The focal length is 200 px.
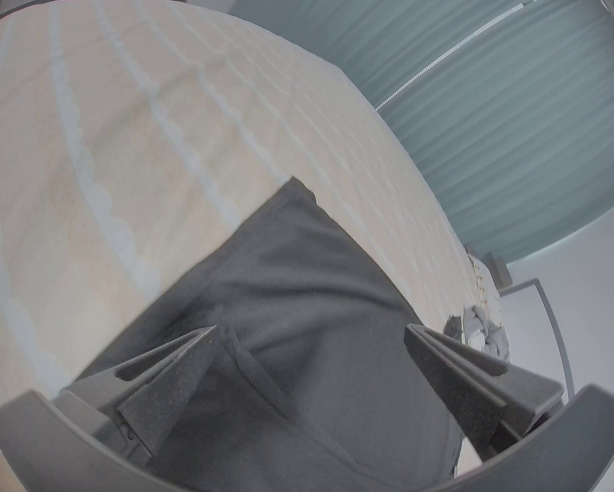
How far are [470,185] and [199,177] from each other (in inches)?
67.52

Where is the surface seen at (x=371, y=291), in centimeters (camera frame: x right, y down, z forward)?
(6.9, 4.9, 21.1)

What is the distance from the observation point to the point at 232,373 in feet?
0.318

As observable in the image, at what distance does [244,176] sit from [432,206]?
897mm

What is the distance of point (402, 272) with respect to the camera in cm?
31.5

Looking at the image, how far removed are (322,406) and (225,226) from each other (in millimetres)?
148

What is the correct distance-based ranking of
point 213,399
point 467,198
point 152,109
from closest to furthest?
point 213,399 → point 152,109 → point 467,198

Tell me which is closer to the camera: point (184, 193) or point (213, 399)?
point (213, 399)

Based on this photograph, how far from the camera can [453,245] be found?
2.706 ft

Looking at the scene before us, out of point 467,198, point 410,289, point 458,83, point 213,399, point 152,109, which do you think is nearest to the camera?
point 213,399

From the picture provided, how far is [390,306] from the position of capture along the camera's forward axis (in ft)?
0.742

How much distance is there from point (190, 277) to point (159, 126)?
0.129m

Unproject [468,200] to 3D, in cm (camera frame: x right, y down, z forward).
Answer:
(124.0, -32.9, 126.1)

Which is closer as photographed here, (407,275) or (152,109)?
(152,109)

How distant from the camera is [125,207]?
0.322ft

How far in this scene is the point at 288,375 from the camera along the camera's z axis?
0.386 ft

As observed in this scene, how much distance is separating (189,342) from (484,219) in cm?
191.9

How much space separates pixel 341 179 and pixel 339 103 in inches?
14.55

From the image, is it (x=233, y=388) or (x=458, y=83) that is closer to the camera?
(x=233, y=388)

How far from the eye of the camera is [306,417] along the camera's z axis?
0.110 metres

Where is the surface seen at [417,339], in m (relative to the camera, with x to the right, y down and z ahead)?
(0.048, 0.041, 0.077)

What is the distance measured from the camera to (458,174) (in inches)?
46.99

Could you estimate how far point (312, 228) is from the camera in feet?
0.642
